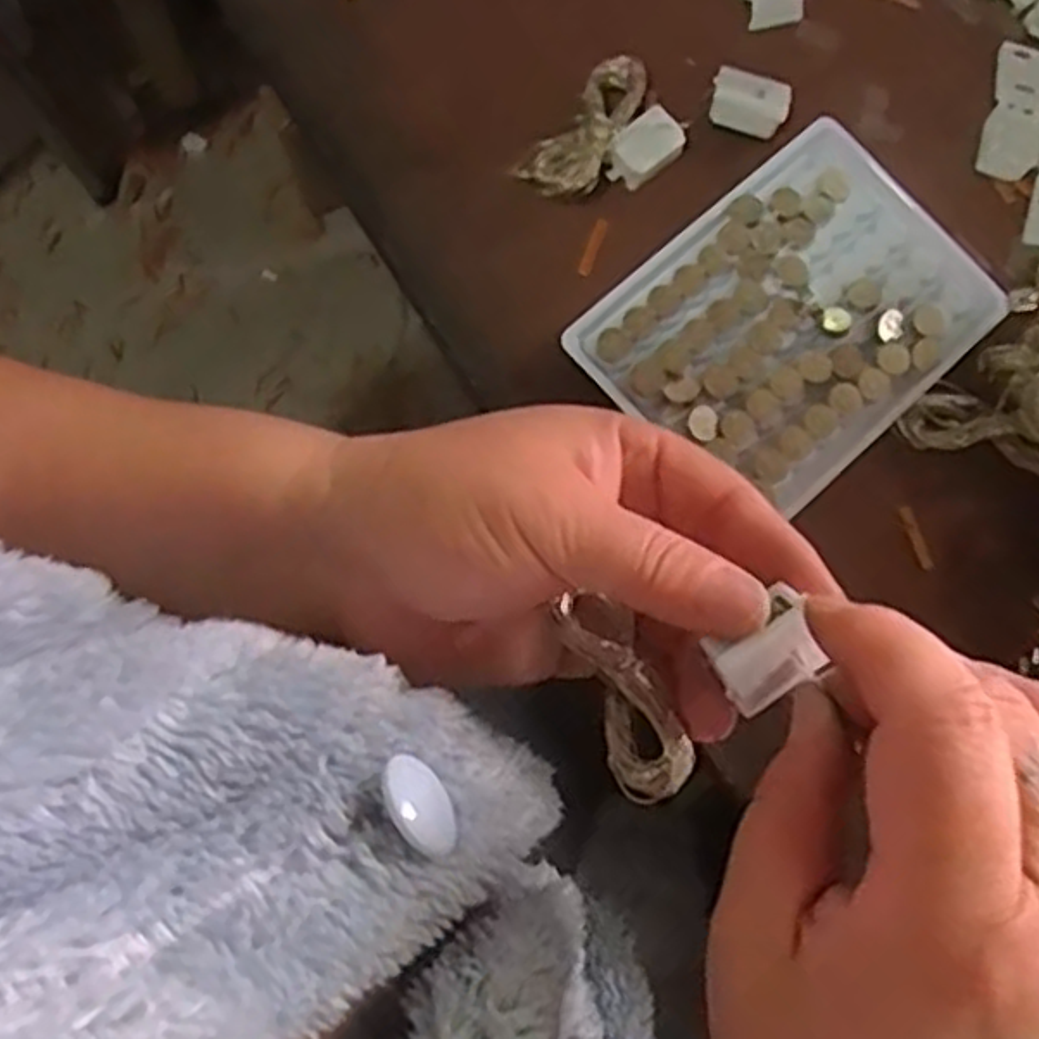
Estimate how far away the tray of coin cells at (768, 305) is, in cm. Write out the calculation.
Endpoints: (624, 413), (881, 167)
Real span ≈ 12.2 cm
Span in pixels = √((881 − 624)² + (413 − 167)²) = 356 px
Focal length ≈ 1010 px
Depth = focal length × real span ÷ span in pixels = 1010 × 12.2 ÷ 356 = 34.6 cm
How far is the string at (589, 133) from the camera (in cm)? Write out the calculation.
Endpoints: (644, 65), (540, 193)
Real span ≈ 5.8 cm
Span in pixels = √((644 − 540)² + (193 − 65)²) = 165 px
Depth = focal length × real span ÷ span in pixels = 1010 × 5.8 ÷ 165 = 35.5 cm
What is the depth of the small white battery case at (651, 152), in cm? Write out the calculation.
Endpoints: (607, 178), (677, 121)
Real span ≈ 3.2 cm
Span in pixels = √((677 − 607)² + (178 − 121)²) = 90 px
Depth = focal length × real span ÷ span in pixels = 1010 × 3.2 ÷ 90 = 35.9 cm
